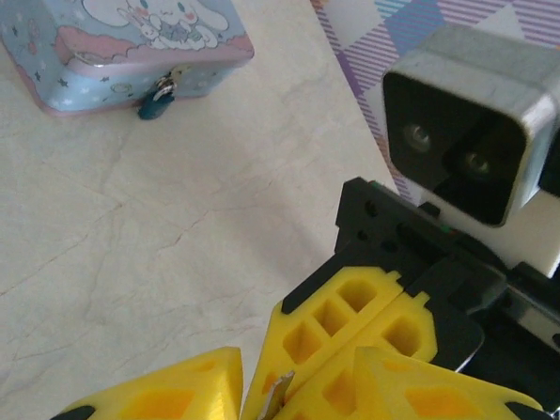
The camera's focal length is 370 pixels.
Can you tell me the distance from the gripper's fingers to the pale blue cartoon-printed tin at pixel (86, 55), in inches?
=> 9.0
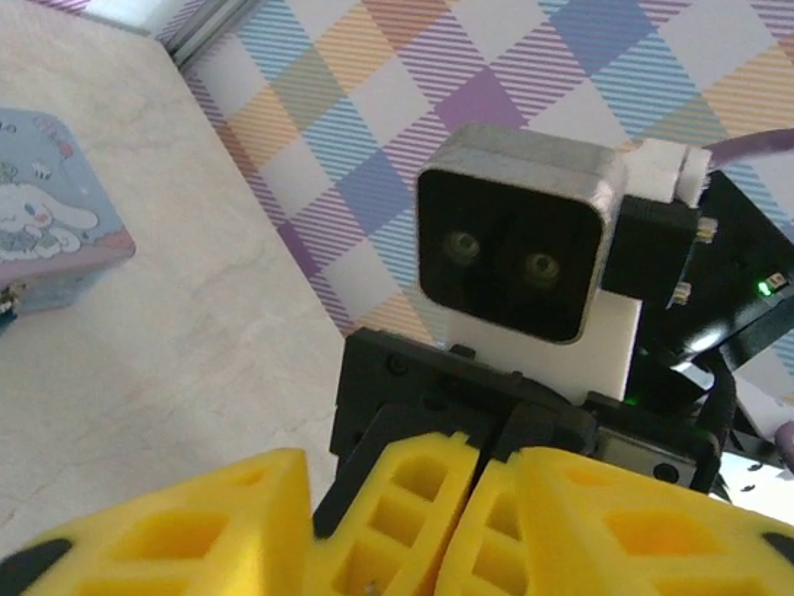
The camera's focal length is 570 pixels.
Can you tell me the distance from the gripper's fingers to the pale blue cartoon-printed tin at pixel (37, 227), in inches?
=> 14.5
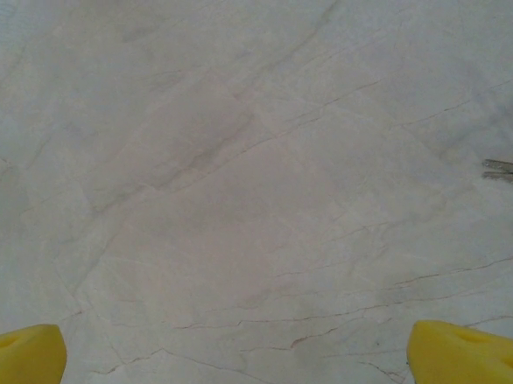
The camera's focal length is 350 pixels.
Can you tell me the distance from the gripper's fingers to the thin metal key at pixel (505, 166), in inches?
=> 6.6
